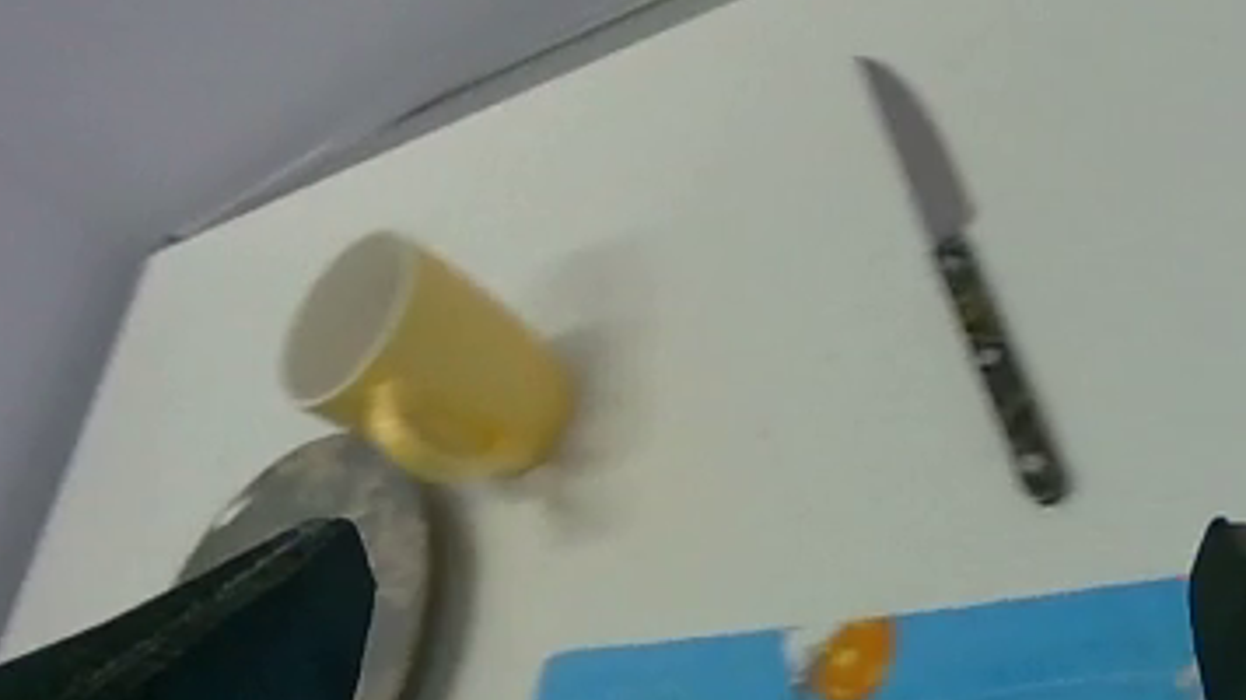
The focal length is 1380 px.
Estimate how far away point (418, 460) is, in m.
0.515
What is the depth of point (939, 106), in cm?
54.2
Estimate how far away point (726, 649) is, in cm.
47.7
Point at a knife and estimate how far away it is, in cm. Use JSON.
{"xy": [936, 190], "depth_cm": 51.8}
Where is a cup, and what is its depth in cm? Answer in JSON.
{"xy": [400, 355], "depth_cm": 52.3}
